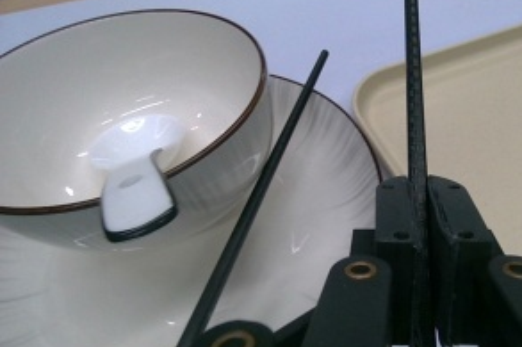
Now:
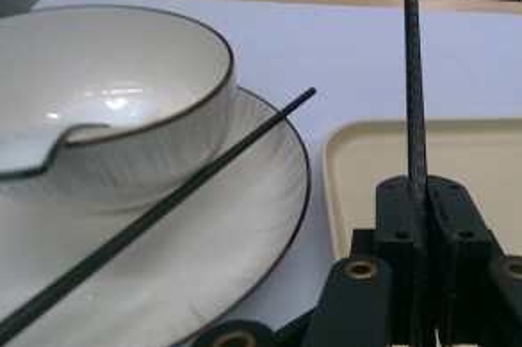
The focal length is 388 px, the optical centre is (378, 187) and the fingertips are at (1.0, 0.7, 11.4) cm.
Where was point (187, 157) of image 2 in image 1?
[257, 155]
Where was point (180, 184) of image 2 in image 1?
[253, 185]
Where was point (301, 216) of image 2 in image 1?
[378, 178]
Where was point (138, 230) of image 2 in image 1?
[237, 245]
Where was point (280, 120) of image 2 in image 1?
[309, 93]
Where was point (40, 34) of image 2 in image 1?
[46, 63]
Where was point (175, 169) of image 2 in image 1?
[249, 171]
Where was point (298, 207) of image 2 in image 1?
[368, 171]
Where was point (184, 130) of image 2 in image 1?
[251, 129]
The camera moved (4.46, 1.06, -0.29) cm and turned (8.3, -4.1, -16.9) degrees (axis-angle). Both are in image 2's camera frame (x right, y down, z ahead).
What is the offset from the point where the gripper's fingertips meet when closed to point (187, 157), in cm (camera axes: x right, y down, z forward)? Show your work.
In image 1: (257, 155)
Lens distortion: small
Corrected for the turn = (257, 155) rotated by (-8.3, 4.1, 16.9) degrees = (293, 182)
Disparity in x = 293 - 187 = 106 px
Pixels from centre = 293 - 378 = -85 px
Depth = (focal length · move right - pixels from centre · move ahead) / disparity = (388 · 4.46 - (-85) · (-0.29)) / 106 = (1730.48 - 24.65) / 106 = 1705.83 / 106 = 16.1 cm
Right of the camera = (x - centre x) · depth / focal length = (187 - 378) · 16.1 / 388 = -7.9 cm
Down from the camera = (y - centre y) · depth / focal length = (157 - 187) · 16.1 / 388 = -1.2 cm
Offset = (right, down, depth) - fingertips = (-7.9, -1.2, 16.1) - (1.0, 0.7, 11.4) = (-8.9, -1.9, 4.7) cm
Would closing now pinch that exact spot? no
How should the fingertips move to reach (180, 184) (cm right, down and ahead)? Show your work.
In image 1: (253, 185)
Lens distortion: small
Corrected for the turn = (253, 185) rotated by (-8.3, 4.1, 16.9) degrees = (280, 208)
Disparity in x = 280 - 180 = 100 px
Pixels from centre = 280 - 378 = -98 px
Depth = (focal length · move right - pixels from centre · move ahead) / disparity = (388 · 4.46 - (-98) · (-0.29)) / 100 = (1730.48 - 28.42) / 100 = 1702.06 / 100 = 17.0 cm
Right of the camera = (x - centre x) · depth / focal length = (180 - 378) · 17.0 / 388 = -8.7 cm
Down from the camera = (y - centre y) · depth / focal length = (184 - 187) · 17.0 / 388 = -0.1 cm
Offset = (right, down, depth) - fingertips = (-8.7, -0.1, 17.0) - (1.0, 0.7, 11.4) = (-9.7, -0.8, 5.6) cm
Would closing now pinch that exact spot? no
